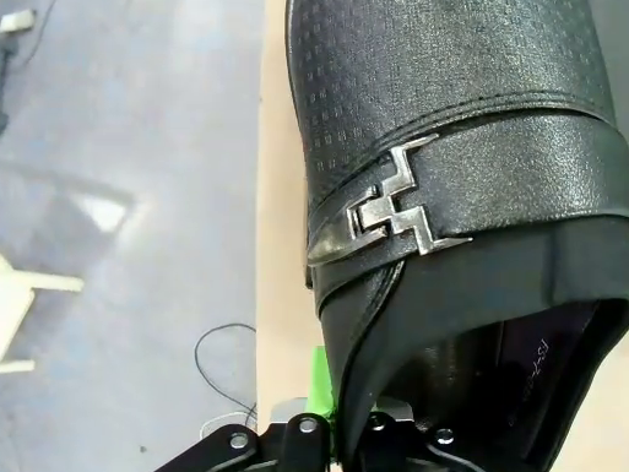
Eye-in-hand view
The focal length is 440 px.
Q: From the camera's point of view, is the spot at [103, 156] or the black buckled shoe near [462, 140] farther away?
A: spot at [103, 156]
Q: How far is the black buckled shoe near [462, 140] to the spot at [103, 156] (mm)? Number only.
A: 1250
Q: How far is the spot at [520, 14] from where the picture was taken (mm)? Number only.
A: 80
Q: distance camera the spot at [25, 5]
Give it in mm. Number only.
A: 1095
Q: Which is nearest the camera out of the spot at [428, 65] and the spot at [110, 207]?
A: spot at [428, 65]
Q: please estimate depth for the spot at [386, 158]
Give it in mm. Number only.
A: 88
Q: is the camera less than 100 mm away from the spot at [503, 288]
Return a boolean.
A: True
